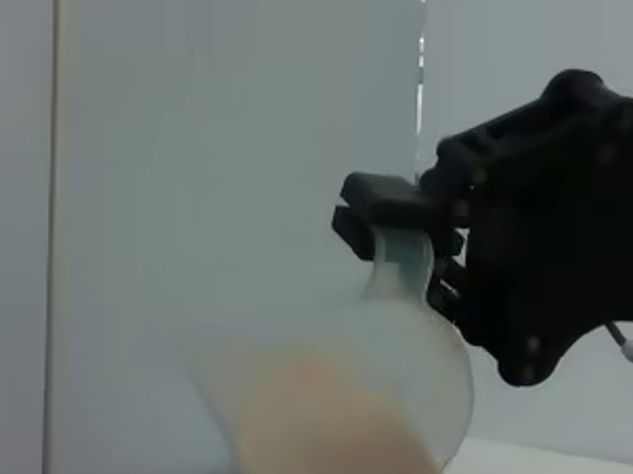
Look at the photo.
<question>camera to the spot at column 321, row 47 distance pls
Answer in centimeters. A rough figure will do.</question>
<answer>Roughly 87 cm</answer>
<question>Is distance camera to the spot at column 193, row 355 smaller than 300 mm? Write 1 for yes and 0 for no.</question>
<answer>0</answer>
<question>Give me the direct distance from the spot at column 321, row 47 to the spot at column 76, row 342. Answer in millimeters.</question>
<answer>Roughly 297 mm</answer>
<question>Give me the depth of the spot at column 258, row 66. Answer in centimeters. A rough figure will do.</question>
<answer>Roughly 81 cm</answer>
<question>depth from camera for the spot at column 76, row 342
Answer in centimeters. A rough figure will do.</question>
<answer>Roughly 69 cm</answer>
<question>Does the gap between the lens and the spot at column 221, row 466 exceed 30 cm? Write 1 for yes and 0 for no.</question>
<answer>1</answer>
